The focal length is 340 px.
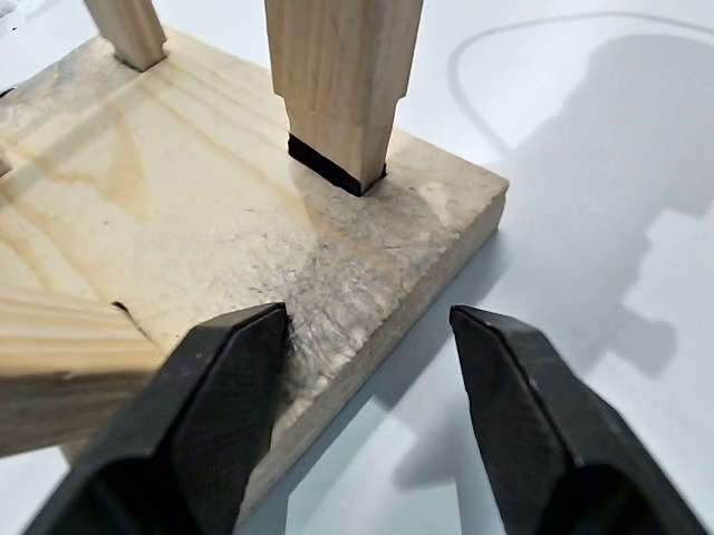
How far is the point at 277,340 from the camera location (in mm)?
89

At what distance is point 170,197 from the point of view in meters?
0.136

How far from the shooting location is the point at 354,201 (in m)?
0.123

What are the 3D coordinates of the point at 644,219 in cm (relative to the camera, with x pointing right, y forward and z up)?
(11.2, 13.5, 2.9)

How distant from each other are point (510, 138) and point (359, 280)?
0.390 feet

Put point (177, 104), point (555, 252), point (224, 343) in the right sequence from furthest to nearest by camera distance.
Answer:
point (177, 104) > point (555, 252) > point (224, 343)

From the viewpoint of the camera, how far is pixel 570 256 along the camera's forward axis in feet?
0.431

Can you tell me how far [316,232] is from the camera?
0.119 meters

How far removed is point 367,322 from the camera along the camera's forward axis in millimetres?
100

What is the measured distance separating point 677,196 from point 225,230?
181 mm

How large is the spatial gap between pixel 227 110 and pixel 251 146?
0.032m

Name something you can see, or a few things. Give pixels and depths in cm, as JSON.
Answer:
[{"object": "board", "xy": [190, 213], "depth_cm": 13.0}]

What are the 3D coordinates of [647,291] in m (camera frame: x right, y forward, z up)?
(0.101, 0.121, 0.000)

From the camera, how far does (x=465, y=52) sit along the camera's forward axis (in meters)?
0.202

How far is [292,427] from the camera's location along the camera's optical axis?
89 millimetres

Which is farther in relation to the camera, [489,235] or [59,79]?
[59,79]

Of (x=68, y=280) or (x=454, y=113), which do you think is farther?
(x=454, y=113)

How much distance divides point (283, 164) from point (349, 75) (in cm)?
5.3
